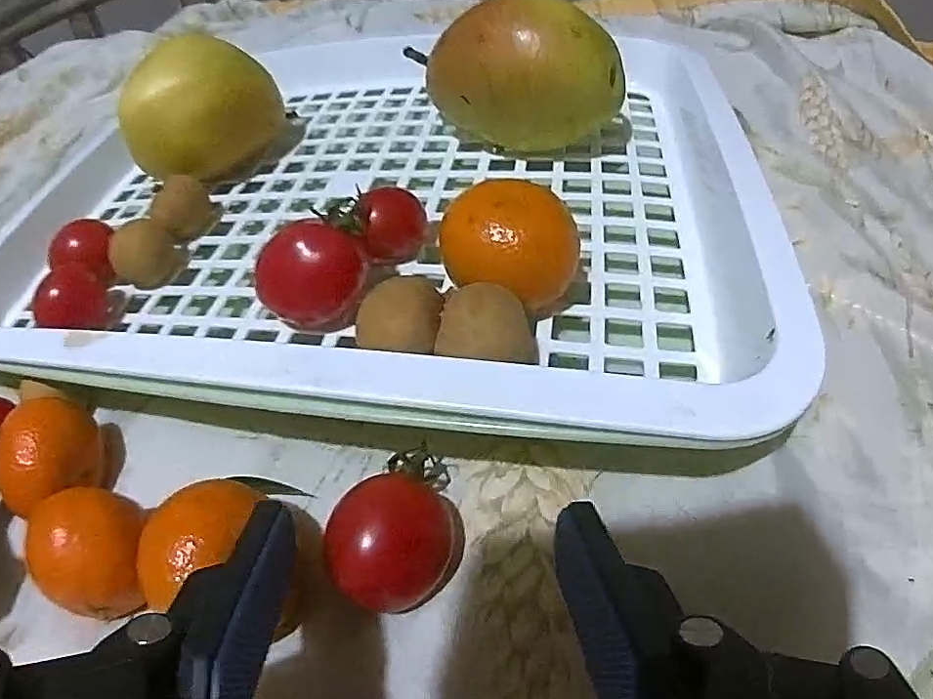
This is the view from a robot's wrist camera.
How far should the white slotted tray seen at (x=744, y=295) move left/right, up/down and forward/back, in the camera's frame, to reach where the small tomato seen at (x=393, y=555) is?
Left by 9.9 cm / down by 6.0 cm / back by 3.1 cm
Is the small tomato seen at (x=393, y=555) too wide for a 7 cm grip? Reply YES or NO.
NO
